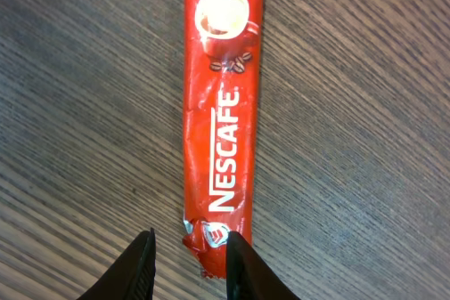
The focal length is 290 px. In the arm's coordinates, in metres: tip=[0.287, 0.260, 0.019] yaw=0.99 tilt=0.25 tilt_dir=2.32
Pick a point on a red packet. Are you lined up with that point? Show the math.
Red packet: pixel (224, 2)
Going straight down, the gripper lands at: (187, 217)
Error right in the picture ≈ 0.013 m
Error up in the picture ≈ 0.080 m
Picture right, in the arm's axes = (cos(yaw), sin(yaw)) = (cos(0.99), sin(0.99)) = (0.549, 0.836)
Picture up, in the arm's axes = (-sin(yaw), cos(yaw)) = (-0.836, 0.549)
Move = error right × picture right + error up × picture up = 0.013 × (0.549, 0.836) + 0.080 × (-0.836, 0.549) = (-0.060, 0.055) m
Target = tip + move = (0.287, 0.260) + (-0.060, 0.055) = (0.227, 0.315) m
Length of the move = √((-0.060)² + 0.055²) = 0.081 m
Lined up (within 0.02 m)? 0.081 ≥ 0.02, so no
